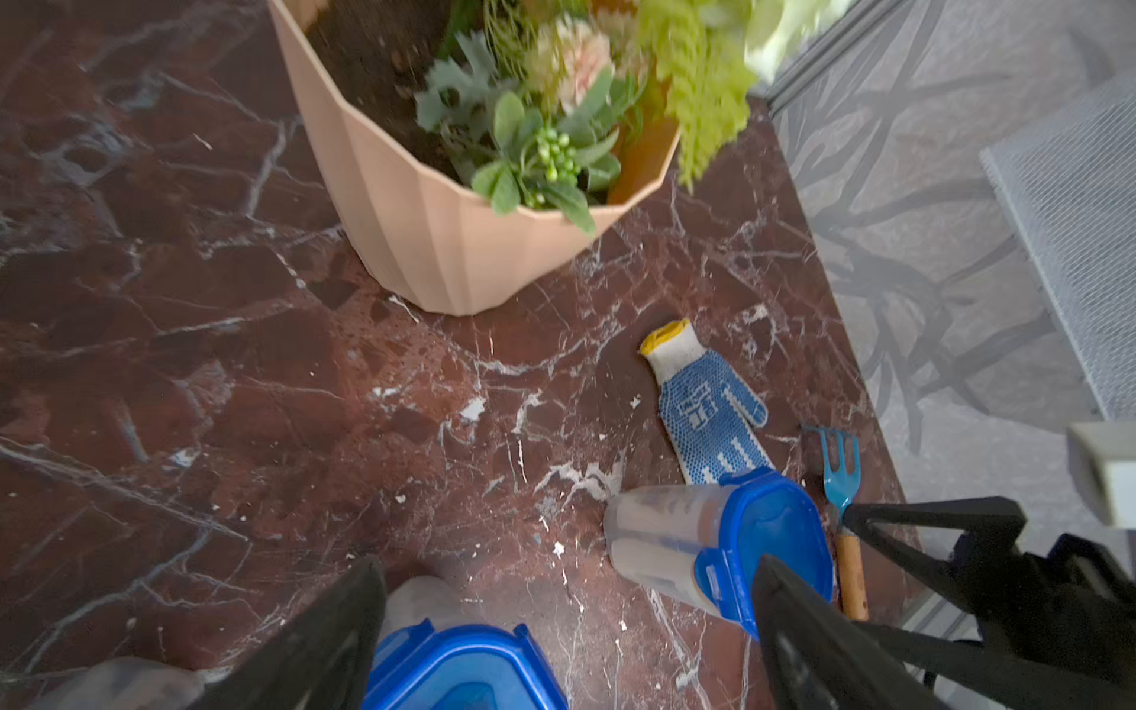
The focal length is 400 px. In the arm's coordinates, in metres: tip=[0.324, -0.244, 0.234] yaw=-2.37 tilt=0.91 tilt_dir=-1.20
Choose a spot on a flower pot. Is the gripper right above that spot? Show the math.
Flower pot: at (455, 257)
Going straight down, the gripper lands at: (423, 531)
Offset right in the picture ≈ -0.019 m (as if seen from straight overhead; perspective puts the point's pixel right of the landing spot)
Offset up in the picture ≈ 0.126 m
Picture right, in the arm's axes = (cos(yaw), sin(yaw)) = (cos(-2.37), sin(-2.37)) = (-0.717, -0.697)
Picture up, in the arm's axes = (-sin(yaw), cos(yaw)) = (0.697, -0.717)
Move = offset right * picture right + offset up * picture up = -0.019 * (-0.717, -0.697) + 0.126 * (0.697, -0.717) = (0.101, -0.077) m
Goal = tip + move = (0.324, -0.244) + (0.101, -0.077) = (0.425, -0.321) m
Distance to move = sqrt(0.101^2 + (-0.077)^2) = 0.127 m
Lined up (within 0.02 m)? 0.127 >= 0.02, so no
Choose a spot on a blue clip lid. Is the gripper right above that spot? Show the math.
Blue clip lid: at (771, 516)
Going straight down, the gripper lands at: (423, 531)
Offset right in the picture ≈ 0.172 m
Offset up in the picture ≈ 0.009 m
Picture right, in the arm's axes = (cos(yaw), sin(yaw)) = (cos(-2.37), sin(-2.37)) = (-0.717, -0.697)
Picture up, in the arm's axes = (-sin(yaw), cos(yaw)) = (0.697, -0.717)
Move = offset right * picture right + offset up * picture up = 0.172 * (-0.717, -0.697) + 0.009 * (0.697, -0.717) = (-0.117, -0.126) m
Goal = tip + move = (0.324, -0.244) + (-0.117, -0.126) = (0.207, -0.370) m
Distance to move = sqrt((-0.117)^2 + (-0.126)^2) = 0.172 m
Lined up (within 0.02 m)? 0.172 >= 0.02, so no
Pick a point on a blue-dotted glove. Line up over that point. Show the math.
Blue-dotted glove: at (712, 407)
Going straight down, the gripper lands at: (423, 531)
Offset right in the picture ≈ 0.281 m
Offset up in the picture ≈ 0.107 m
Picture right, in the arm's axes = (cos(yaw), sin(yaw)) = (cos(-2.37), sin(-2.37)) = (-0.717, -0.697)
Picture up, in the arm's axes = (-sin(yaw), cos(yaw)) = (0.697, -0.717)
Move = offset right * picture right + offset up * picture up = 0.281 * (-0.717, -0.697) + 0.107 * (0.697, -0.717) = (-0.127, -0.273) m
Goal = tip + move = (0.324, -0.244) + (-0.127, -0.273) = (0.197, -0.517) m
Distance to move = sqrt((-0.127)^2 + (-0.273)^2) = 0.301 m
Lined up already (within 0.02 m)? 0.301 >= 0.02, so no
